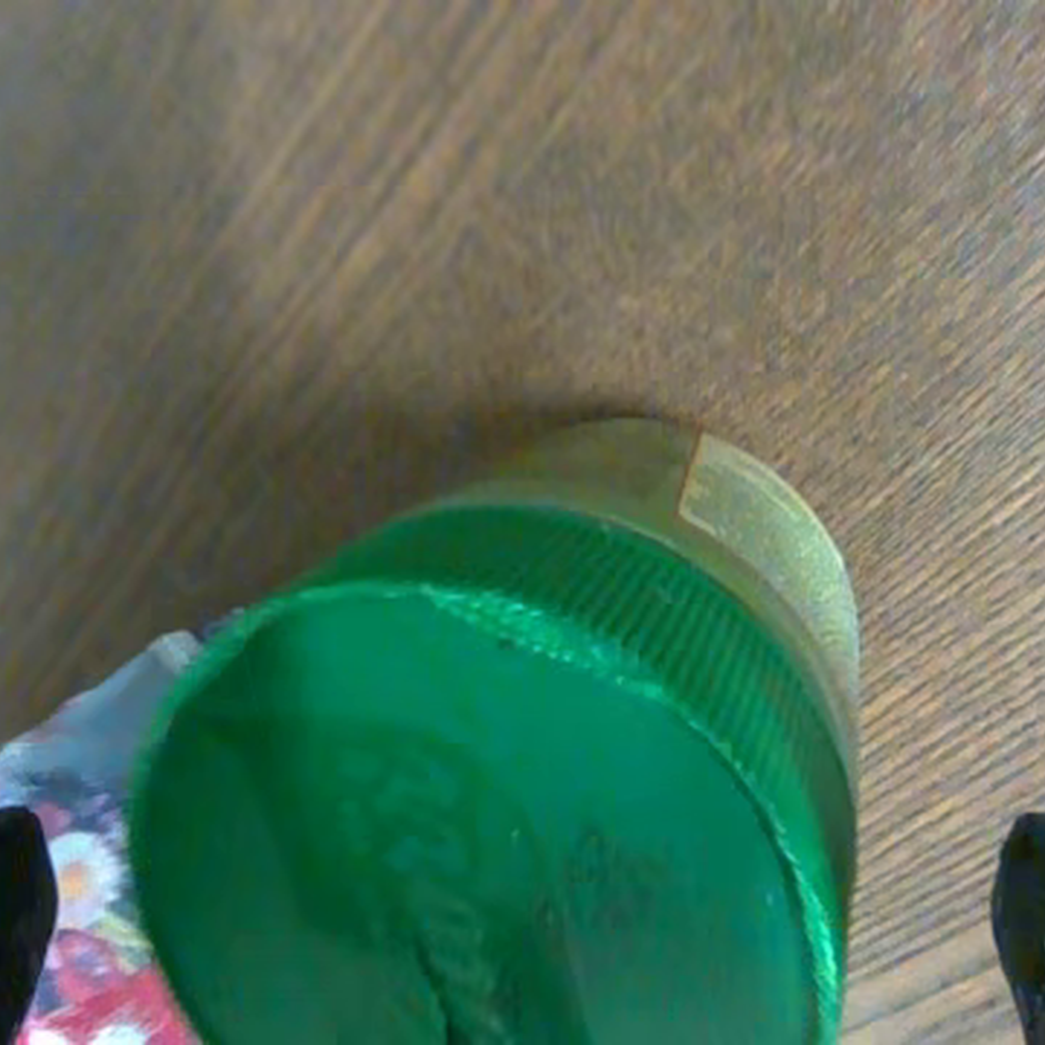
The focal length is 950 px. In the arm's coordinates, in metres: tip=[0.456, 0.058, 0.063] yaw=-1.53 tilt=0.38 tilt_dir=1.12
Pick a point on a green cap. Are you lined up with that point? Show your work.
Green cap: pixel (494, 817)
Spot straight below the gripper: (512, 865)
Gap right in the image: about 0.005 m
Gap up in the image: about 0.017 m
Image right, in the arm's axes = (cos(yaw), sin(yaw)) = (cos(-1.53), sin(-1.53)) = (0.041, -0.999)
Image up, in the arm's axes = (-sin(yaw), cos(yaw)) = (0.999, 0.041)
Move = gap right * image right + gap up * image up = 0.005 * (0.041, -0.999) + 0.017 * (0.999, 0.041) = (0.017, -0.004) m
New position = tip + move = (0.456, 0.058) + (0.017, -0.004) = (0.473, 0.054) m
Distance to move = sqrt(0.017^2 + (-0.004)^2) = 0.017 m
Lined up (within 0.02 m)? 0.017 < 0.02, so yes
